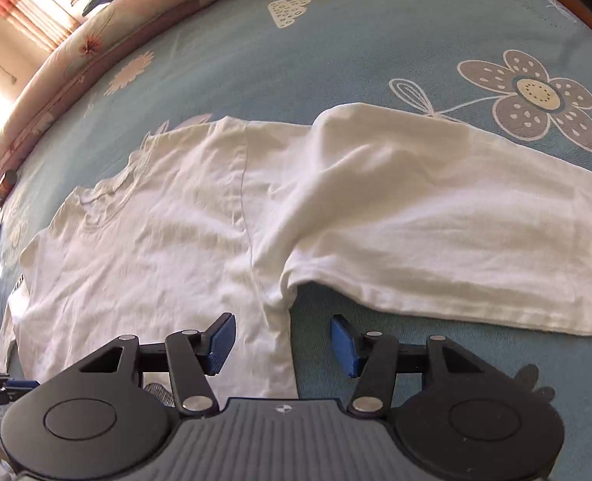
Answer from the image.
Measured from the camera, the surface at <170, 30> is fifty-five centimetres away.
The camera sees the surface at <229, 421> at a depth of five centimetres.
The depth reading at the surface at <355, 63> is twenty-eight centimetres.
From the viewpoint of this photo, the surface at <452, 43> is twenty-six centimetres away.
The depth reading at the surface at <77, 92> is sixty centimetres.
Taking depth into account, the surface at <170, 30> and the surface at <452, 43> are sixty-six centimetres apart.
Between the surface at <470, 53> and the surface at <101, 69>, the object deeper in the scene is the surface at <101, 69>.
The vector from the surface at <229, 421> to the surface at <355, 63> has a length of thirty-five centimetres.
